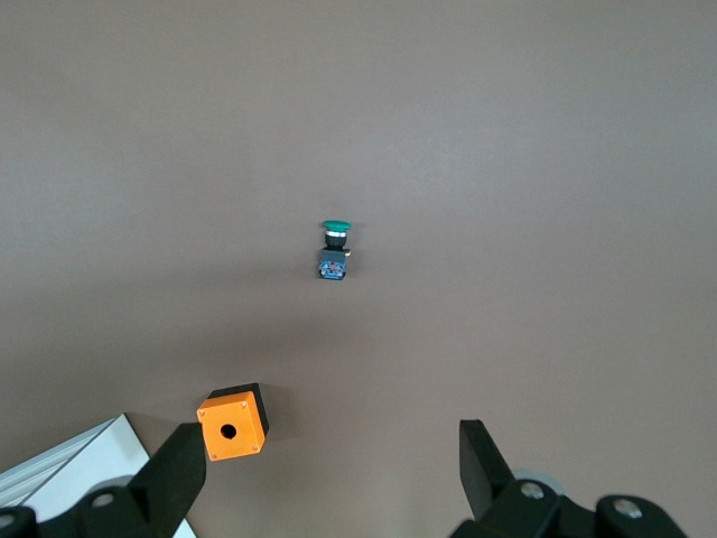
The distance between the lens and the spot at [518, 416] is 65.0 centimeters.
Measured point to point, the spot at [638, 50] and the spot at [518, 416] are 53.1 centimeters apart.
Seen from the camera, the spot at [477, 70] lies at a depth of 57.1 centimeters.
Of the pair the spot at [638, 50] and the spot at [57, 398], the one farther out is the spot at [57, 398].
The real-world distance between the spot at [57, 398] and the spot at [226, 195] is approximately 41.1 centimeters.
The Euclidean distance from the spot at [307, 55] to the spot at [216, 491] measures 66.0 centimeters.
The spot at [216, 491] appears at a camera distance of 67.7 centimeters.
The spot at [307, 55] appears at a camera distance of 57.2 centimeters.
